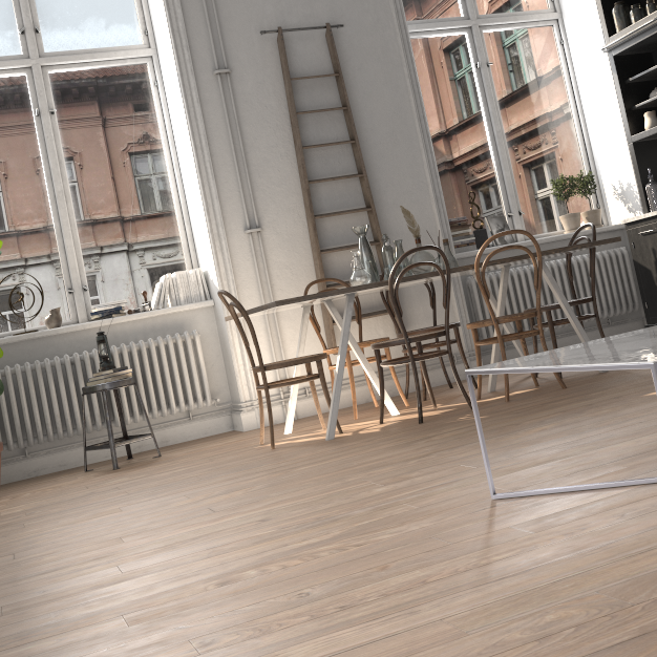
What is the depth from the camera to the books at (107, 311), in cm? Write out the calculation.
Edge pixels: (90, 315), (124, 309)
True size across the view ≈ 23.7 cm
Size in pixels = sqrt((124 - 90)^2 + (315 - 309)^2) = 35 px
Focal length ≈ 930 px
Depth = focal length * true size / size in pixels = 930 * 23.7 / 35 = 629.7 cm
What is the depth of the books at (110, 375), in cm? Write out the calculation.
Edge pixels: (88, 379), (132, 372)
True size across the view ≈ 28.5 cm
Size in pixels = sqrt((132 - 88)^2 + (379 - 372)^2) = 45 px
Depth = focal length * true size / size in pixels = 930 * 28.5 / 45 = 589.0 cm
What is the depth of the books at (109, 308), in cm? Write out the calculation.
Edge pixels: (91, 311), (123, 307)
True size across the view ≈ 22.3 cm
Size in pixels = sqrt((123 - 91)^2 + (311 - 307)^2) = 32 px
Depth = focal length * true size / size in pixels = 930 * 22.3 / 32 = 648.1 cm
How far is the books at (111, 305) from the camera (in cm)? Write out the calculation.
Edge pixels: (91, 307), (126, 302)
True size across the view ≈ 24.9 cm
Size in pixels = sqrt((126 - 91)^2 + (307 - 302)^2) = 35 px
Depth = focal length * true size / size in pixels = 930 * 24.9 / 35 = 661.6 cm
